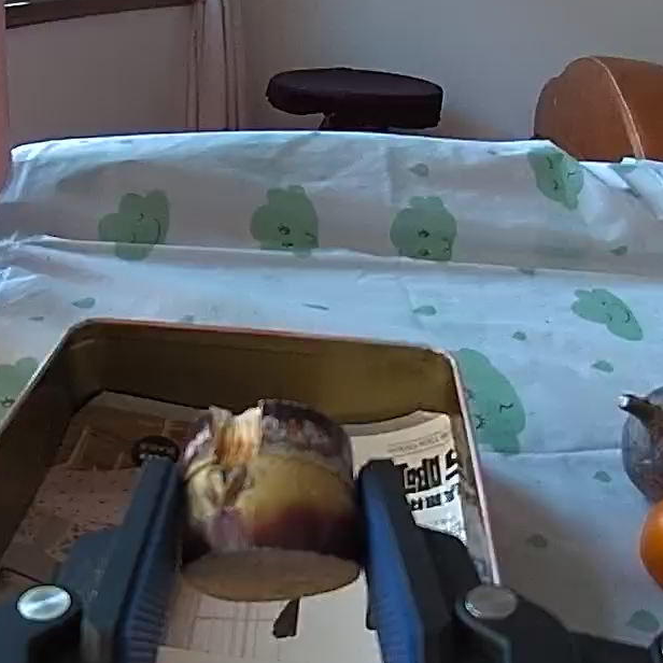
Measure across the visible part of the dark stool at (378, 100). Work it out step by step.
Physical span ≈ 56.4 cm
Edges: (267, 95), (440, 103)
Span in the image = √((440 − 267)² + (103 − 95)²) = 173 px
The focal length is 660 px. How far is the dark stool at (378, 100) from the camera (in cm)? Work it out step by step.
Depth = focal length × physical span / span in the image = 660 × 56.4 / 173 = 215.2 cm
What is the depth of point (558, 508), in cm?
22.6
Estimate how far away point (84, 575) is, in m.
0.087
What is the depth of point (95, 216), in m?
0.412
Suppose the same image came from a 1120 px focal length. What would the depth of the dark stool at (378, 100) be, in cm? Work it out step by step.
Depth = focal length × physical span / span in the image = 1120 × 56.4 / 173 = 365.1 cm
